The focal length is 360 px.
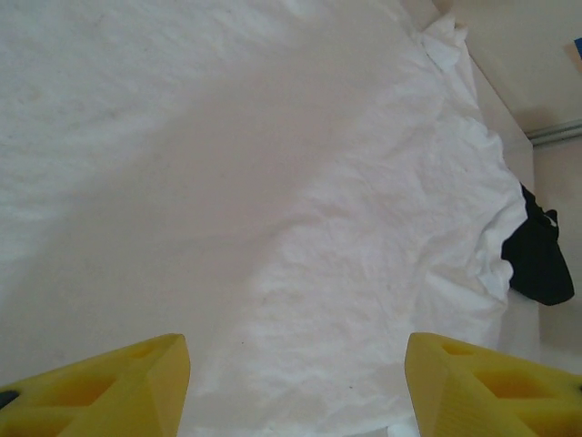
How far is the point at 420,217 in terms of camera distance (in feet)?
1.37

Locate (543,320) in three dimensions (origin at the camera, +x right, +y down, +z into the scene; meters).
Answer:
(0.517, 0.209, 0.727)

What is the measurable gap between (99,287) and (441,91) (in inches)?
19.36

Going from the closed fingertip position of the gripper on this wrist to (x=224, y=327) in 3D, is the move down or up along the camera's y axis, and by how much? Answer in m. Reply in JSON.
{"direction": "down", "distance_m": 0.035}

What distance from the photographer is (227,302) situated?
0.767 ft

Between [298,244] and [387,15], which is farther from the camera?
[387,15]

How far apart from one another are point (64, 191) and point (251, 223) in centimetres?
11.6

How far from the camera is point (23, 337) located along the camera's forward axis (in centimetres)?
16.2

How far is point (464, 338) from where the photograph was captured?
1.501ft

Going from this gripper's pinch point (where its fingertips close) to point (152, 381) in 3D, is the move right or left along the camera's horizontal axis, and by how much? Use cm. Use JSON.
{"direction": "left", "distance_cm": 3.0}

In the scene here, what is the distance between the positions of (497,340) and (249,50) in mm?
530

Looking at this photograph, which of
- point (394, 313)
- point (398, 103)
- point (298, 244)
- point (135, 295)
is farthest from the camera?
point (398, 103)

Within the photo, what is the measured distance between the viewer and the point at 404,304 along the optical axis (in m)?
0.37

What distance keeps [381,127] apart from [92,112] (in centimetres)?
28.3

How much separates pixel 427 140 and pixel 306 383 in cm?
33.3

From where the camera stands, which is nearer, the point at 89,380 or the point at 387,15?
the point at 89,380

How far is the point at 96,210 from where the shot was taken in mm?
189

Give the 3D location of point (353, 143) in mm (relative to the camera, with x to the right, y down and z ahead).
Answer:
(60, -72, 347)

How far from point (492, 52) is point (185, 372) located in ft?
2.37

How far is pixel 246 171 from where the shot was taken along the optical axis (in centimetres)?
25.8

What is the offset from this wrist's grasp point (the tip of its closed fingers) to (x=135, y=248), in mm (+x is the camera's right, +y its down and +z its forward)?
(-89, -18, 106)

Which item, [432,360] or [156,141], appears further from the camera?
[156,141]

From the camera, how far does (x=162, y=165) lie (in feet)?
0.71

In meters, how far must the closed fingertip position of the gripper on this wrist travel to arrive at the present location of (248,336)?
0.16

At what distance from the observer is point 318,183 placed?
12.07 inches

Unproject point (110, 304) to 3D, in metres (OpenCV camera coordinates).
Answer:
(-0.096, 0.046, 0.187)

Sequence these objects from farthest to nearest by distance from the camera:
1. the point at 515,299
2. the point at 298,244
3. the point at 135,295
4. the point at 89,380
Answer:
1. the point at 515,299
2. the point at 298,244
3. the point at 135,295
4. the point at 89,380
